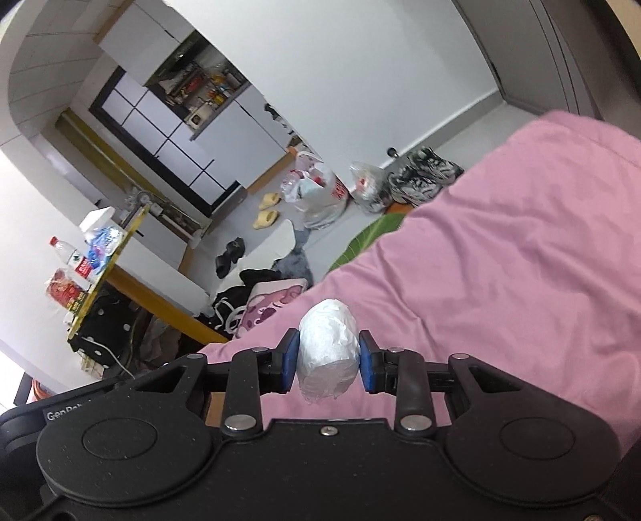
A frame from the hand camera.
Who's closer to the camera, the pink bedspread at pixel [500, 260] or point [397, 23]? The pink bedspread at pixel [500, 260] is nearer the lens.
Who's closer to the camera, point [521, 87] or point [491, 95]? Point [521, 87] is nearer the lens.
Who's closer to the camera, point [540, 237] or point [99, 333]? Point [540, 237] is nearer the lens.
